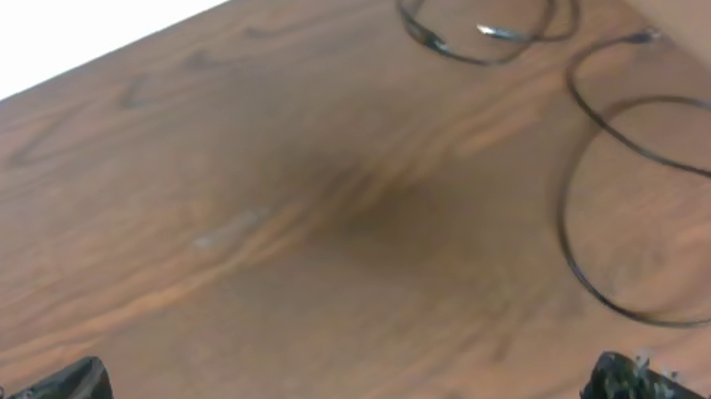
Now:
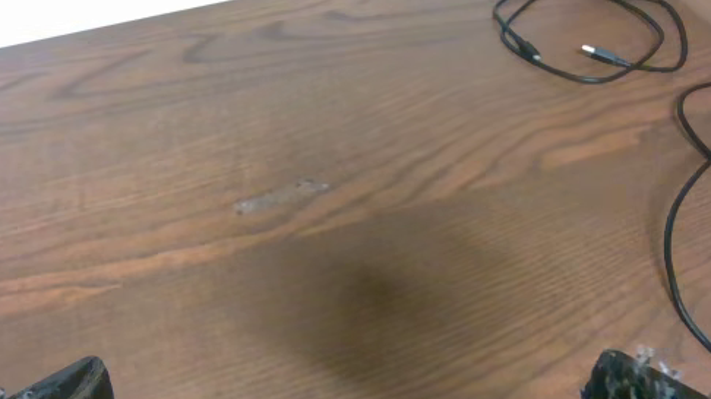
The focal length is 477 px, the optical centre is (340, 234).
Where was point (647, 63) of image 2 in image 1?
[544, 34]
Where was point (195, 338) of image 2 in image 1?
[180, 369]
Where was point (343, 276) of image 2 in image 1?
[294, 293]
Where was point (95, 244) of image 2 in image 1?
[79, 302]
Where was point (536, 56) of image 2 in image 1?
[441, 45]
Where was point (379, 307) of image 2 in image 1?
[328, 314]
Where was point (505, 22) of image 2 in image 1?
[409, 12]
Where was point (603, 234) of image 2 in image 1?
[511, 213]
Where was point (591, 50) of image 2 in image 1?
[490, 30]
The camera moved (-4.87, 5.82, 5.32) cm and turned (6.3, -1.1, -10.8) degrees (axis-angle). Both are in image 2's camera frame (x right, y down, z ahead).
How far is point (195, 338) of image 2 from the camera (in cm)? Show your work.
Match in image 1: (180, 369)
Lens distortion: small
Without the rotation = (180, 369) rotated by (-6.3, 1.1, 10.8) degrees = (157, 393)
Parallax in y = 393 - 338 = 55 px
Pixels from centre = 393 - 234 = 159 px
Depth = (focal length × move down - pixels from centre × move ahead) / parallax = (477 × 5.82 - 159 × 5.32) / 55 = (2776.14 - 845.88) / 55 = 1930.26 / 55 = 35.1 cm
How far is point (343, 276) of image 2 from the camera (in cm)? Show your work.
Match in image 1: (294, 293)
Lens distortion: small
Without the rotation = (294, 293) rotated by (-6.3, 1.1, 10.8) degrees = (287, 338)
Parallax in y = 338 - 276 = 62 px
Pixels from centre = 338 - 234 = 104 px
Depth = (focal length × move down - pixels from centre × move ahead) / parallax = (477 × 5.82 - 104 × 5.32) / 62 = (2776.14 - 553.28) / 62 = 2222.86 / 62 = 35.9 cm
